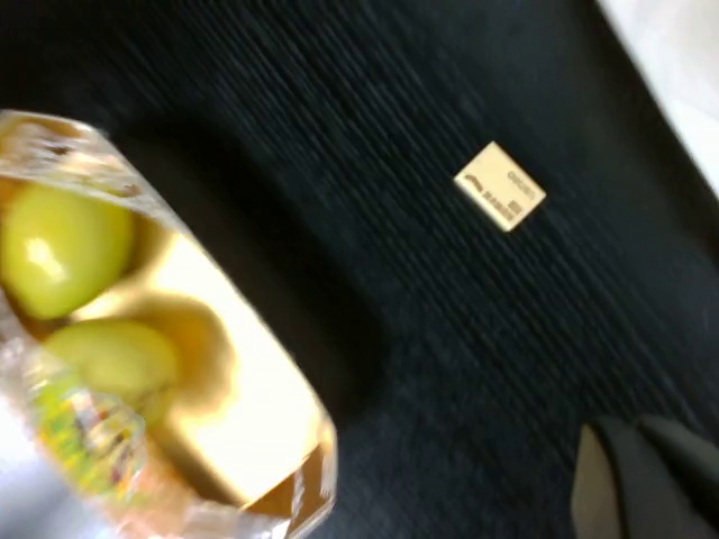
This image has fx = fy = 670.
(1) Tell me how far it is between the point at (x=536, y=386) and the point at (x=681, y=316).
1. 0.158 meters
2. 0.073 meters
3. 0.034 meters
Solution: 2
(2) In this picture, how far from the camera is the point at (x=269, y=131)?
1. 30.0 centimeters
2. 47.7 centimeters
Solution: 1
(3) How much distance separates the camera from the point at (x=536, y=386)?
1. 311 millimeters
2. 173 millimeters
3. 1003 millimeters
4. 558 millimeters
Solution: 1
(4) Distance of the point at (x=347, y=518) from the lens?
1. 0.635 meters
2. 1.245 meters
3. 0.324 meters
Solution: 3
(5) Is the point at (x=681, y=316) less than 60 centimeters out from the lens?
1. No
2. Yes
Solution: 2
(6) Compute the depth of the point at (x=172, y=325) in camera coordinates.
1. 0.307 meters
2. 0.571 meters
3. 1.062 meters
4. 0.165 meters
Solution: 1
